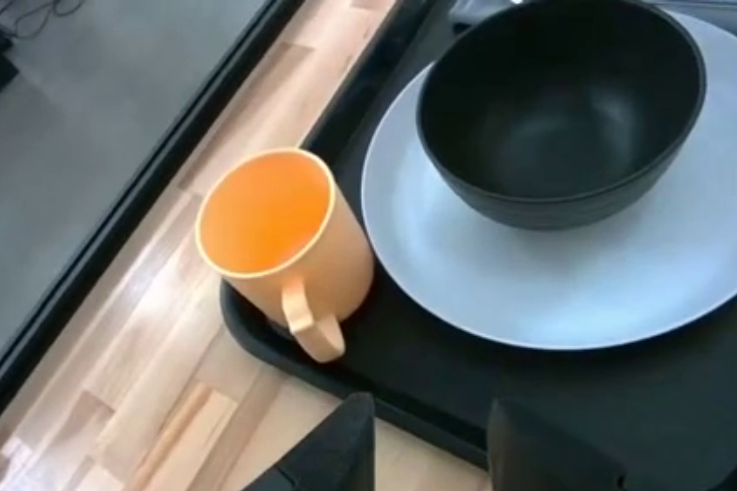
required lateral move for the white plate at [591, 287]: Right
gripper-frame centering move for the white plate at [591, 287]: Right: 112 millimetres, then down: 39 millimetres
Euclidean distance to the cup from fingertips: 281 millimetres
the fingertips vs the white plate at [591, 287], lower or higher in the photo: Lower
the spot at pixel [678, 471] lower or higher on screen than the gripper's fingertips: Lower
